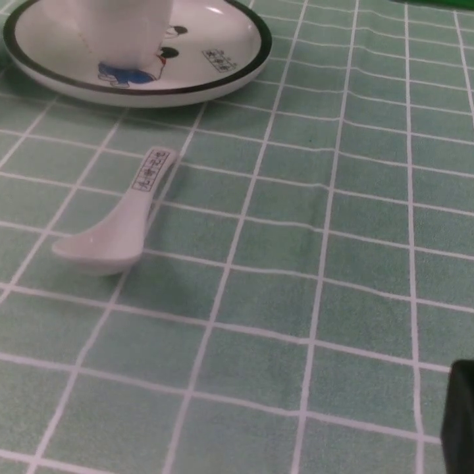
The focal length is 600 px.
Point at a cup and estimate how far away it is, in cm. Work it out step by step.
Pixel: (122, 25)
Edge pixels: (81, 34), (164, 34)
Apparent size = 164 - 81 = 83 px
Real size ≈ 5.8 cm
Depth = focal length × real size / apparent size = 600 × 5.8 / 83 = 41.9 cm
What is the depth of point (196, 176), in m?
0.360
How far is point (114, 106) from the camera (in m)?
0.406
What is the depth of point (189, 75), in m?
0.434
